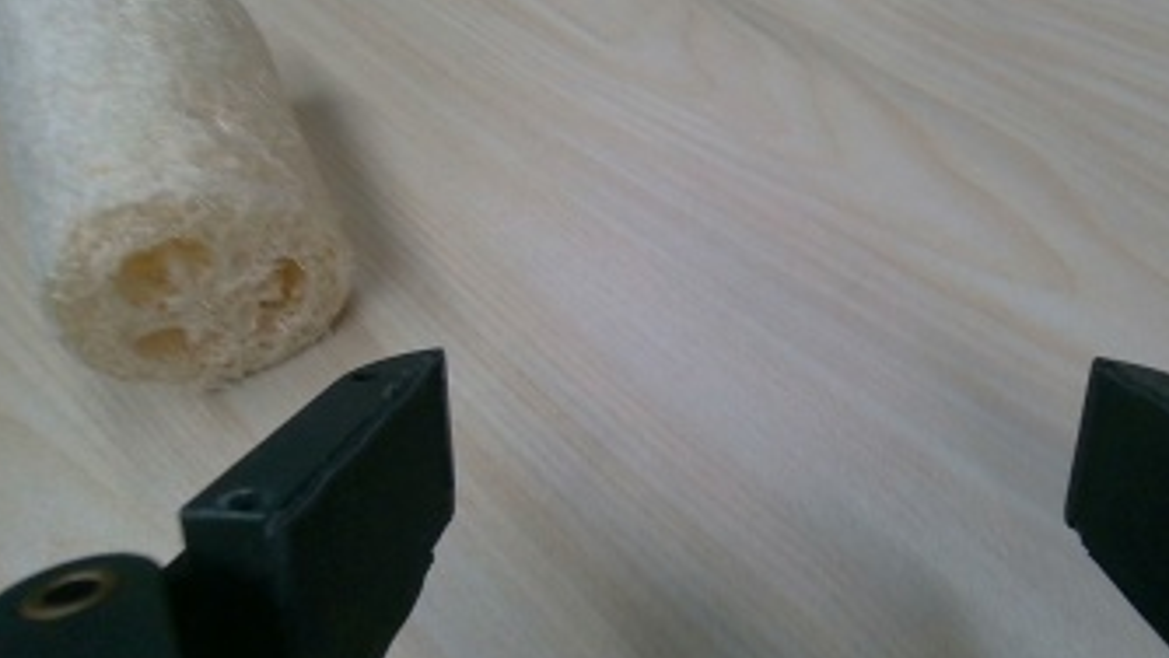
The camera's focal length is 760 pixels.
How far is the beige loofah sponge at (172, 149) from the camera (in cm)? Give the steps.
Real size ≈ 4.8 cm
Edge pixels: (30, 209), (285, 103)
Size in pixels = sqrt((285 - 30)^2 + (209 - 103)^2) = 276 px
Depth = focal length * real size / size in pixels = 760 * 4.8 / 276 = 13.2 cm
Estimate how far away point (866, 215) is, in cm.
16.6
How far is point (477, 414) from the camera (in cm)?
14.6
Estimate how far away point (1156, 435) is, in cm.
7.8
